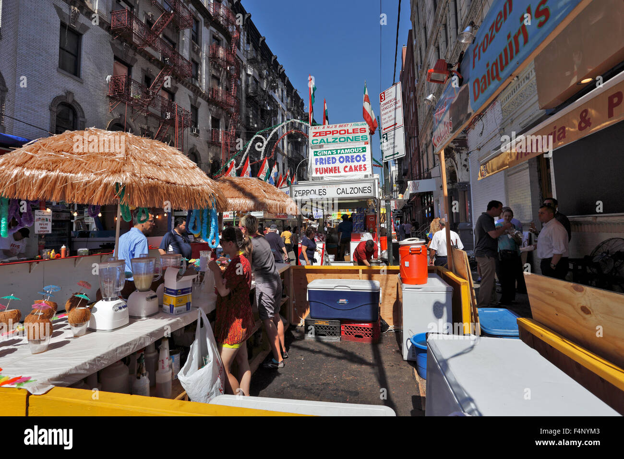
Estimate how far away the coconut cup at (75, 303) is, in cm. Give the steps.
Edges: (65, 307), (89, 299)
Real size ≈ 21.7 cm
Apparent size = √((89 − 65)² + (307 − 299)²) = 25 px
Focal length ≈ 300 px
Depth = focal length × real size / apparent size = 300 × 21.7 / 25 = 260.4 cm
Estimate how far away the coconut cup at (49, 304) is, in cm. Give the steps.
Edges: (35, 300), (53, 316)
Real size ≈ 19.2 cm
Apparent size = √((53 − 35)² + (316 − 300)²) = 24 px
Depth = focal length × real size / apparent size = 300 × 19.2 / 24 = 240.0 cm
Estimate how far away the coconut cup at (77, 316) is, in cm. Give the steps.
Edges: (67, 314), (90, 314)
Real size ≈ 17.9 cm
Apparent size = 90 − 67 = 23 px
Depth = focal length × real size / apparent size = 300 × 17.9 / 23 = 233.5 cm
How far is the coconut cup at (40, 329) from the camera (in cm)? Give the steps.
Edges: (24, 329), (52, 329)
Real size ≈ 18.7 cm
Apparent size = 52 − 24 = 28 px
Depth = focal length × real size / apparent size = 300 × 18.7 / 28 = 200.4 cm
